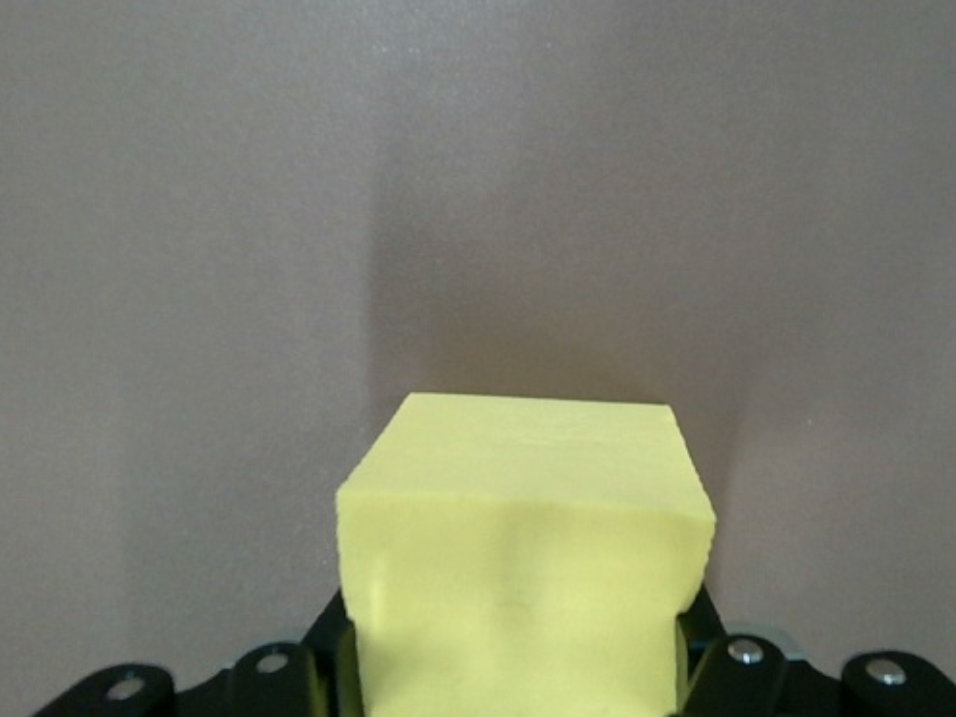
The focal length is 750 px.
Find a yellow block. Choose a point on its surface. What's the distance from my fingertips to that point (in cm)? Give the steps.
Where the fingertips would meet: pixel (527, 580), depth ≈ 16.4 cm
Yellow block: pixel (526, 538), depth ≈ 11.6 cm
Ahead = object depth - fingertip depth = 11.6 - 16.4 = -4.8 cm
Right of the fingertips ≈ 0.3 cm
Down from the fingertips ≈ -2.4 cm
Distance = √(ahead² + right² + down²) = √((-4.8)² + 0.3² + (-2.4)²) = 5.4 cm
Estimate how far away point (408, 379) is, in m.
0.182
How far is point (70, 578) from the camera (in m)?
0.186
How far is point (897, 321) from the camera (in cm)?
18.1
